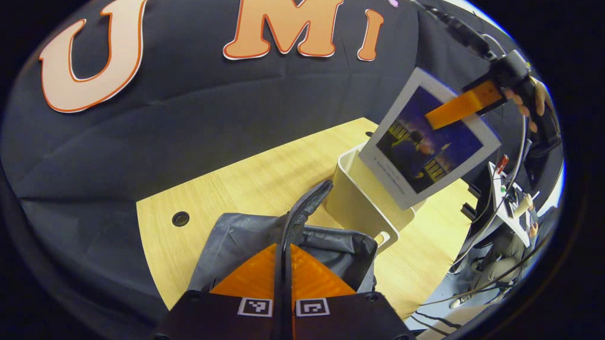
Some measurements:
From the look of it, the book located at column 427, row 149 is 266 millimetres from the camera.
Comparing how far the grey schoolbag located at column 244, row 238 and pixel column 358, row 174 are from the camera, the nearer is the grey schoolbag located at column 244, row 238.
Of the white bookshelf located at column 360, row 203 and pixel column 395, row 57, the more remote from the camera is pixel column 395, row 57.
The estimated depth of pixel column 126, row 113 from the camera is 263 millimetres.
Comparing pixel column 222, row 197 with pixel column 407, row 197, the nearer to the camera is pixel column 407, row 197.
From the viewpoint of this photo, pixel column 235, row 77 is 404 millimetres away.
